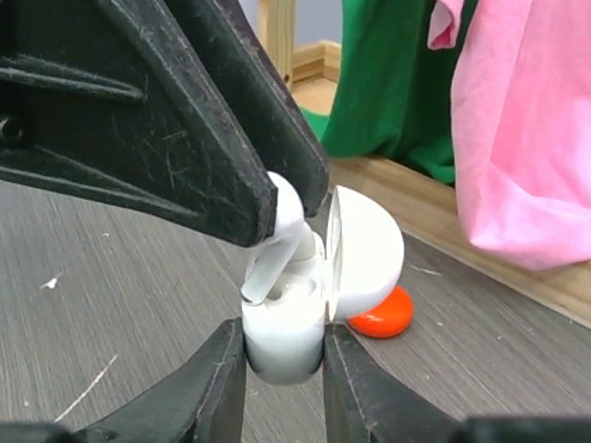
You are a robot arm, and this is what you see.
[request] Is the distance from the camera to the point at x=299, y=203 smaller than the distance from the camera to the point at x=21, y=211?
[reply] yep
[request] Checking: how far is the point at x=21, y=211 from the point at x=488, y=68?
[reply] 15.7 inches
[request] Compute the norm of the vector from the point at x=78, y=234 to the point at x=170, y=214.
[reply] 15.0 inches
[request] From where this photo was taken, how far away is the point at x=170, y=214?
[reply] 4.6 inches
